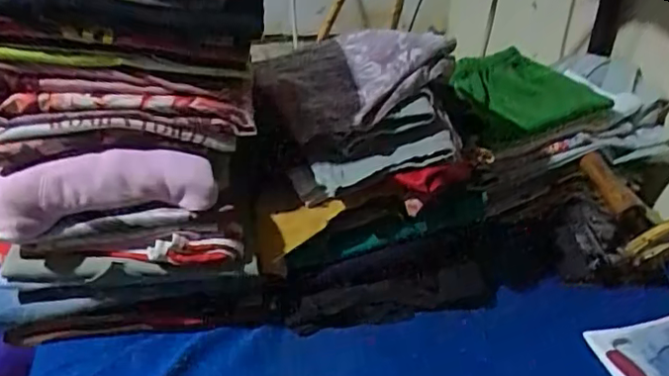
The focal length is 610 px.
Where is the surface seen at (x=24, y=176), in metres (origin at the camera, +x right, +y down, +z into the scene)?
(-0.275, -0.010, 0.537)

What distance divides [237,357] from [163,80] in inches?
10.69

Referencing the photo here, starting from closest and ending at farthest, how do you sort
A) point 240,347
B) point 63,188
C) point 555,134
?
1. point 63,188
2. point 240,347
3. point 555,134

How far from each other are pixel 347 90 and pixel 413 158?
101mm

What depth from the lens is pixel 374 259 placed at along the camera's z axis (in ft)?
2.112

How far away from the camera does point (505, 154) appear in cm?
76.0

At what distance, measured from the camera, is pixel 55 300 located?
1.899ft

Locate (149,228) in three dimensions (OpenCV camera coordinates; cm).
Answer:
(-17.1, 3.7, 55.9)

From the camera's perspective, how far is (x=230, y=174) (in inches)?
22.31

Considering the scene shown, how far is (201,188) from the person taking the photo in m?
0.551

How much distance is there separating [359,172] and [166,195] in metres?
0.189

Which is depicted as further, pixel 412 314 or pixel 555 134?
pixel 555 134

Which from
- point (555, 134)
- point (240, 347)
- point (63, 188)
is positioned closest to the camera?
point (63, 188)

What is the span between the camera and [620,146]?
32.77 inches

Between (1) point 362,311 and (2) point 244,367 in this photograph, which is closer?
(2) point 244,367

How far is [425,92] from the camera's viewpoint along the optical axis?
2.054ft

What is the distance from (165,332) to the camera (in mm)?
613

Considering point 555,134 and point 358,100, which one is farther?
point 555,134

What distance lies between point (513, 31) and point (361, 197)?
2.078 feet

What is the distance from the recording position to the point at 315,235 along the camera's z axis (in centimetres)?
62.2

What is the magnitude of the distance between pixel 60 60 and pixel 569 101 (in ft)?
2.080

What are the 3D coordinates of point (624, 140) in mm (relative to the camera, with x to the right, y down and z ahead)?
(399, -66, 831)

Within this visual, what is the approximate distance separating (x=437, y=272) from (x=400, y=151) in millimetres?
147
